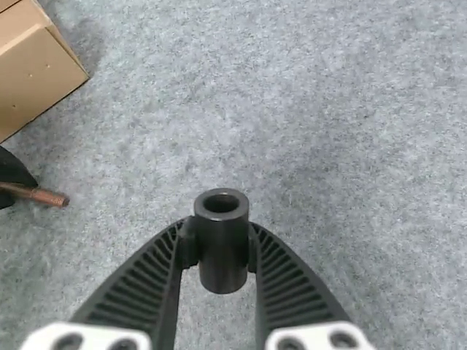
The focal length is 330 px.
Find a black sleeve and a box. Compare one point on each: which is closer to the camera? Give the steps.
Black sleeve: at (221, 256), depth ≈ 12.1 cm
Box: at (33, 65), depth ≈ 28.1 cm
Compare the depths: 12.1 < 28.1
Closer: black sleeve
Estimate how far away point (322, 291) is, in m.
0.091
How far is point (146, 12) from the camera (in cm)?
35.3
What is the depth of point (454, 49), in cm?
27.3
